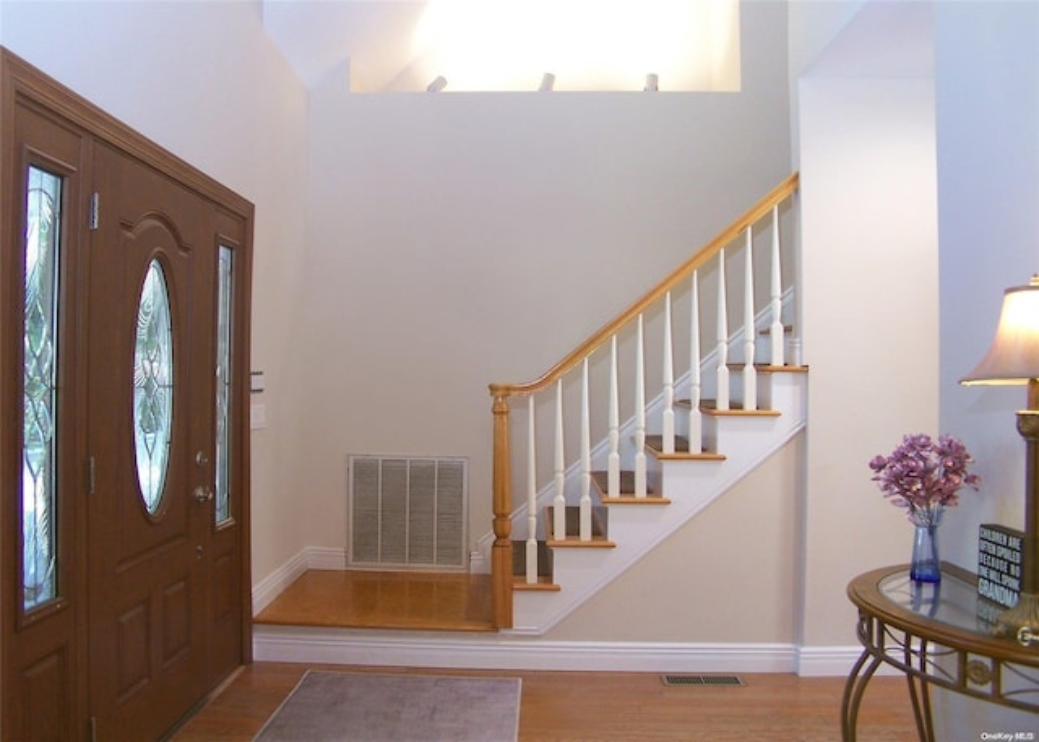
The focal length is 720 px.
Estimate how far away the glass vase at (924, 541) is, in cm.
198.9
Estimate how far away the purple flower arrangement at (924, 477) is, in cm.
194.8
